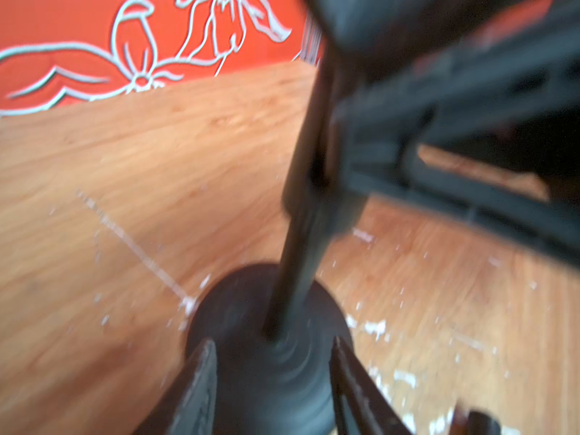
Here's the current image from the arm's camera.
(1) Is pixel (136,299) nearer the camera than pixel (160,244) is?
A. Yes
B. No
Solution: A. Yes
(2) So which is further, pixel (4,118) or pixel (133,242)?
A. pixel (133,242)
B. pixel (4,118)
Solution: B. pixel (4,118)
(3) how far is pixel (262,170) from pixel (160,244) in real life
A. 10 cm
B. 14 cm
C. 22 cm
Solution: B. 14 cm
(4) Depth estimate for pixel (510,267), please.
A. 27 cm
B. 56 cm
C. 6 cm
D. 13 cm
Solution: A. 27 cm
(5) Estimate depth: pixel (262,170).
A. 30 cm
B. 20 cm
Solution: A. 30 cm
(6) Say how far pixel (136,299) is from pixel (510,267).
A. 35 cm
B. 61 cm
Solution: A. 35 cm
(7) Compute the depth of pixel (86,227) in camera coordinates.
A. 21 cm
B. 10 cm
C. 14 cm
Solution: A. 21 cm
